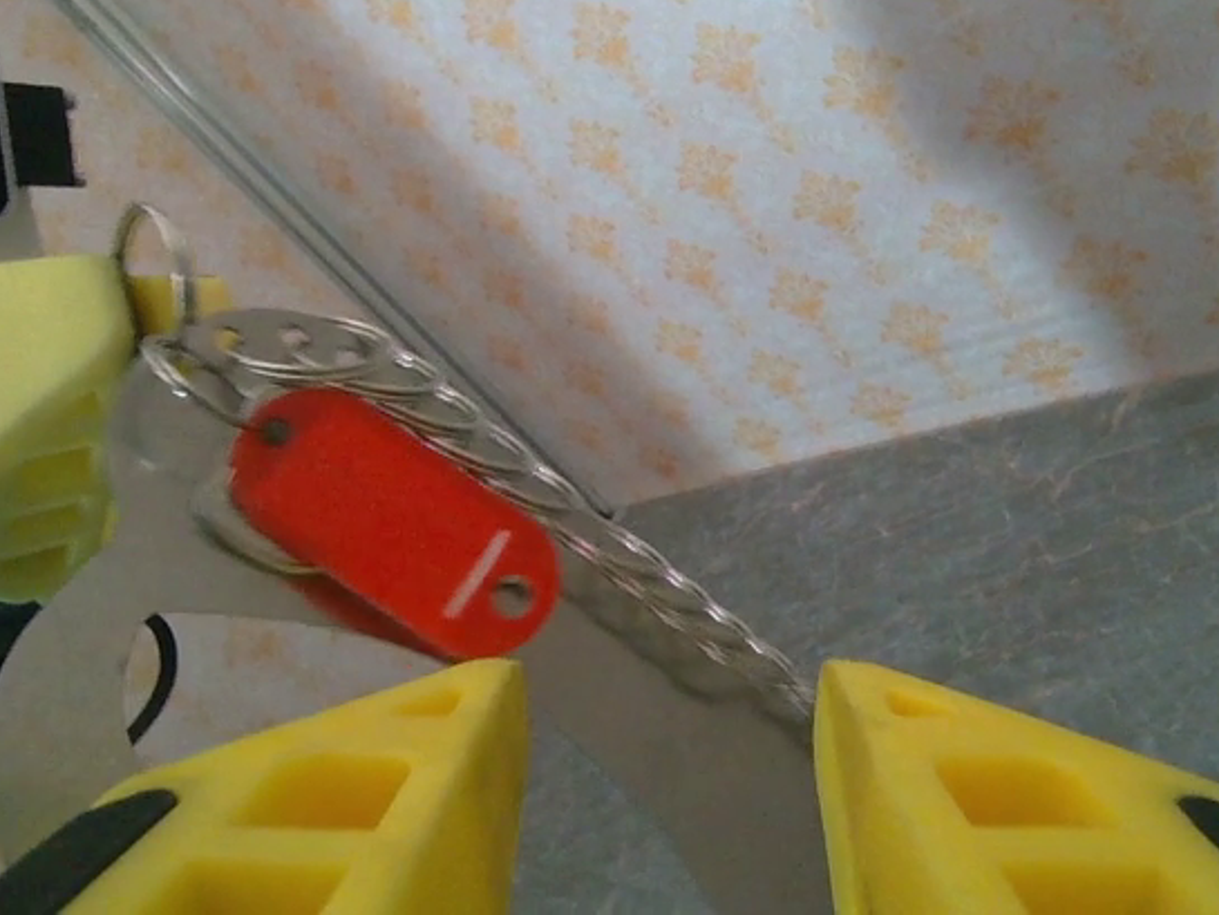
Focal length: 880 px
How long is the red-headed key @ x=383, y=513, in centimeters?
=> 4.7
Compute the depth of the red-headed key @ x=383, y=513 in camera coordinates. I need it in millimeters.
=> 115
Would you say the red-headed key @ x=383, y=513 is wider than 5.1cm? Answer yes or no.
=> No
